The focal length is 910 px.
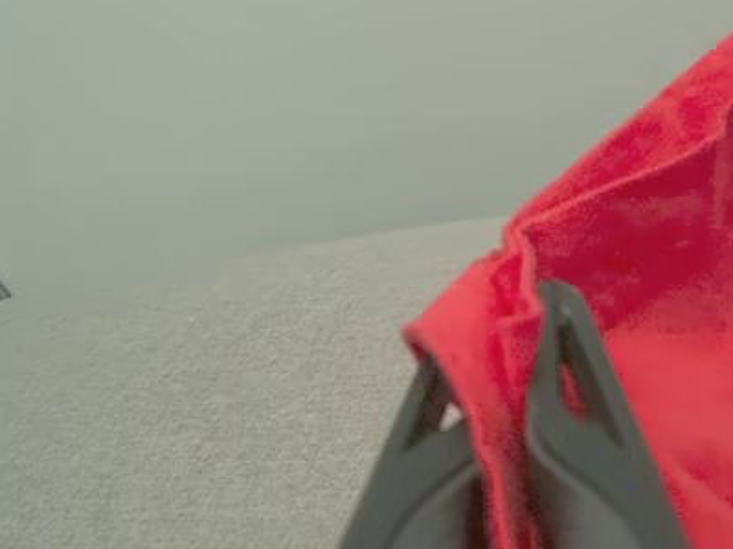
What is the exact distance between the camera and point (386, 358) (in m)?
0.377

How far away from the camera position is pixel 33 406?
0.468 m

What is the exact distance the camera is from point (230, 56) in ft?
2.674

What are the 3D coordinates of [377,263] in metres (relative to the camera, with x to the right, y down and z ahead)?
(0.006, -0.005, 0.455)

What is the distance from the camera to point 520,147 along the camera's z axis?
2.523 ft

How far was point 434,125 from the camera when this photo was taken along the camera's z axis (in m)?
0.787

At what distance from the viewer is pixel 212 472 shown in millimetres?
360

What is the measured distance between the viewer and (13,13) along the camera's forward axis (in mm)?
869

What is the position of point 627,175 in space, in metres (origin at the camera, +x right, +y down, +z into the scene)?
(0.042, -0.016, 0.141)

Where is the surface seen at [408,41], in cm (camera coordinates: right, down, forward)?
(3.6, -19.3, 74.7)

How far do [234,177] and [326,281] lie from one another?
463mm

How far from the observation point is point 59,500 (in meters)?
0.390

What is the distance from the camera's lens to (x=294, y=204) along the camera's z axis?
0.896 meters

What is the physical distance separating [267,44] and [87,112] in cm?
22.4
